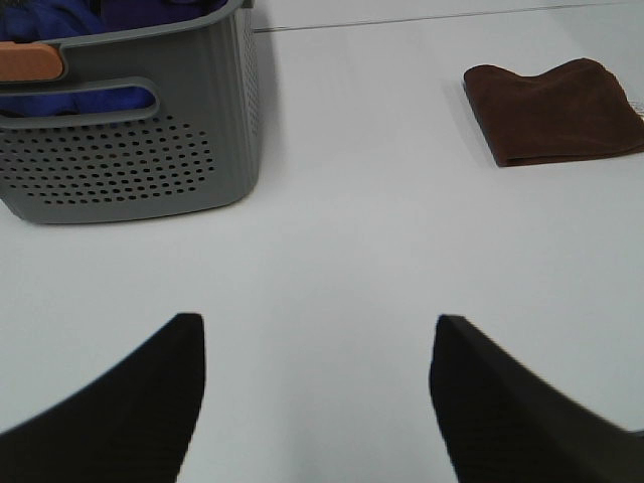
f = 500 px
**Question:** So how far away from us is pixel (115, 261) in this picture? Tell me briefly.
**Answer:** Its depth is about 439 mm.

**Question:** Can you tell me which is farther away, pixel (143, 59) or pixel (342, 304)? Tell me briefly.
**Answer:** Pixel (342, 304) is more distant.

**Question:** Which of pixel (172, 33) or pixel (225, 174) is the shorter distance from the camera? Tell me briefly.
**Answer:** Pixel (172, 33) is in front.

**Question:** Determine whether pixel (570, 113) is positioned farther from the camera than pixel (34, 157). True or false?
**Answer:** True.

